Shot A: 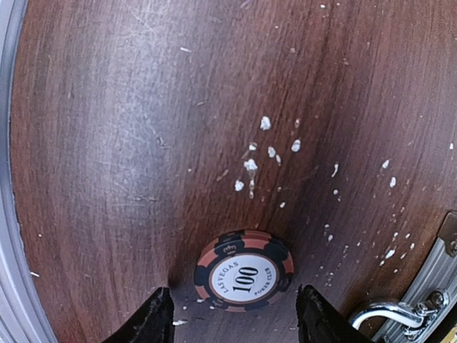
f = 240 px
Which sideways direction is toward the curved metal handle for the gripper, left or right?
right
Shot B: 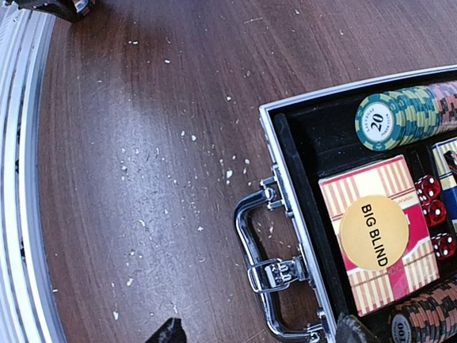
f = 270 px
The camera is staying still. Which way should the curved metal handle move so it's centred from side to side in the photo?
left
